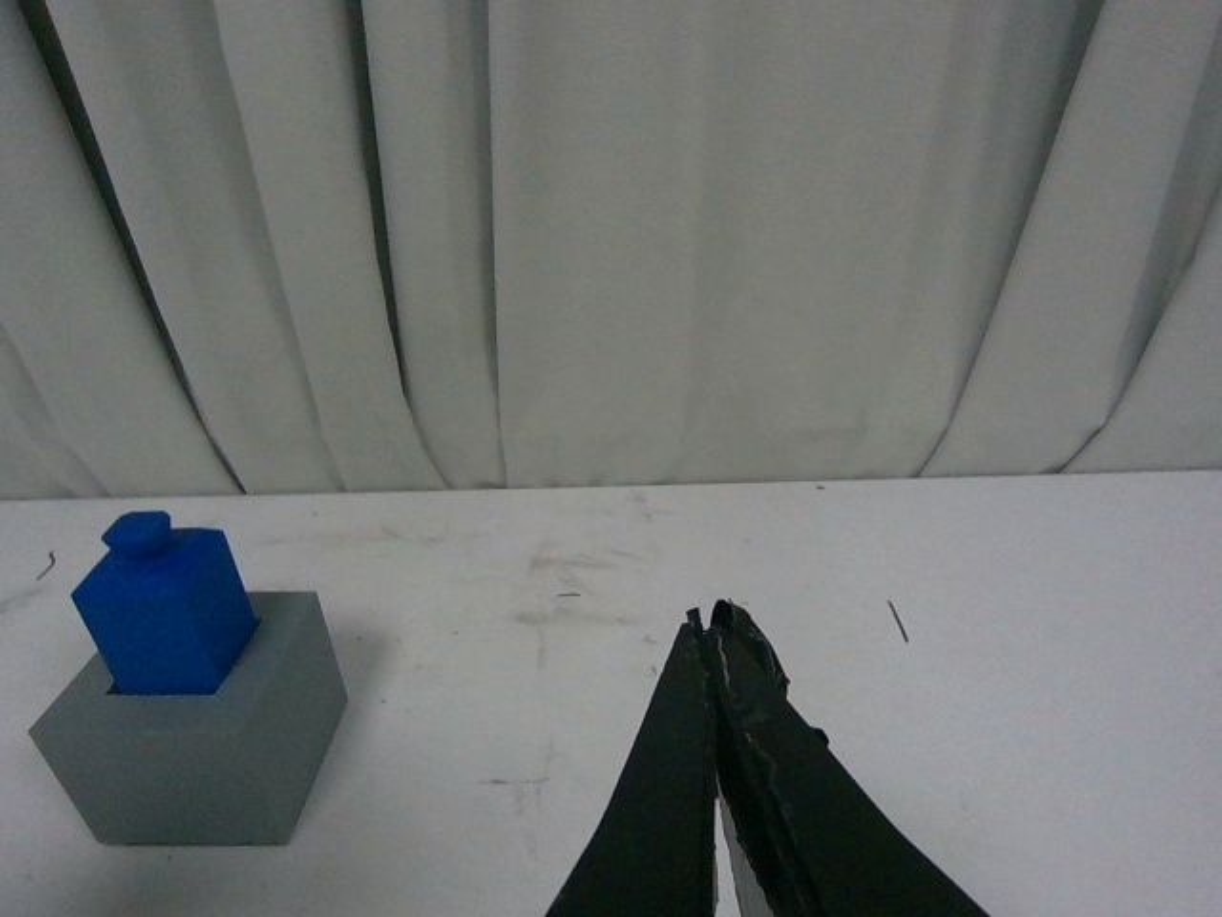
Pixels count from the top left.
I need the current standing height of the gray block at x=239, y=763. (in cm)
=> Its top is 8.2 cm up.
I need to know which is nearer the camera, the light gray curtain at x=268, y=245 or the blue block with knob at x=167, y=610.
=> The blue block with knob sits closer.
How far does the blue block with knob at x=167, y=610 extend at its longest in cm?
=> Around 8.2 cm, longest side.
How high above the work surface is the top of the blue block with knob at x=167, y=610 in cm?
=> It reaches 15.2 cm.
